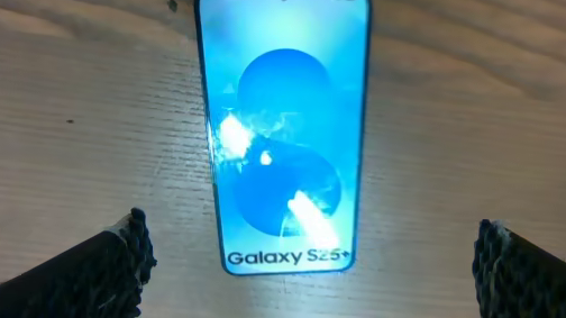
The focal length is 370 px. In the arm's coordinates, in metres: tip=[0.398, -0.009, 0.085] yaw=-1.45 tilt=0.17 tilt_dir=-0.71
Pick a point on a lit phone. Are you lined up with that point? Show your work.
Lit phone: pixel (283, 127)
Spot straight below the gripper: (293, 128)
Gap right in the picture ≈ -0.004 m
Gap up in the picture ≈ 0.001 m
Picture right, in the arm's axes = (cos(yaw), sin(yaw)) = (cos(-1.45), sin(-1.45)) = (0.121, -0.993)
Picture up, in the arm's axes = (-sin(yaw), cos(yaw)) = (0.993, 0.121)
Move = gap right · picture right + gap up · picture up = -0.004 · (0.121, -0.993) + 0.001 · (0.993, 0.121) = (0.001, 0.004) m
Goal = tip + move = (0.398, -0.009) + (0.001, 0.004) = (0.399, -0.005) m
Distance to move = √(0.001² + 0.004²) = 0.004 m
Lined up (within 0.02 m)? 0.004 < 0.02, so yes
